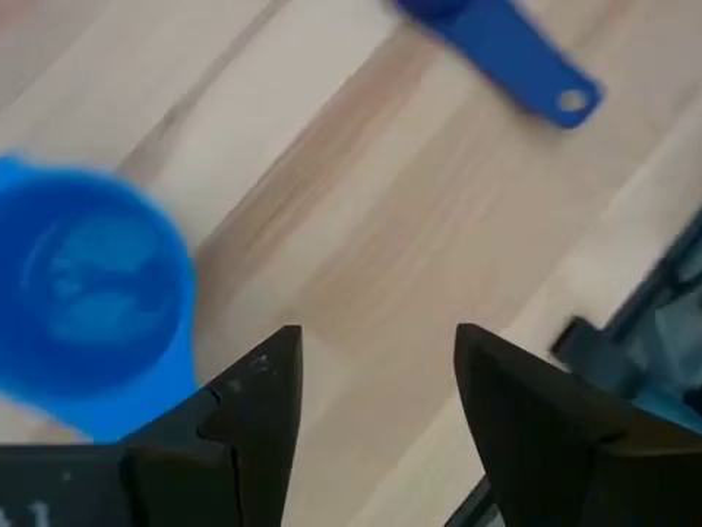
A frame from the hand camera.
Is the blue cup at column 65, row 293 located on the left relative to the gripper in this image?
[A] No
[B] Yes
[B]
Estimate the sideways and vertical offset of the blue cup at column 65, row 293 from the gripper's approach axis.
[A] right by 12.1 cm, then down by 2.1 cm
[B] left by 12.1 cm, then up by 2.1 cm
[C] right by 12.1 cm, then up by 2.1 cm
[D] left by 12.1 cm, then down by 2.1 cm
[D]
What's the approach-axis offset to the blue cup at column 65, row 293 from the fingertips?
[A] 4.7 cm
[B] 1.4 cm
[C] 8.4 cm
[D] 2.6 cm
[C]
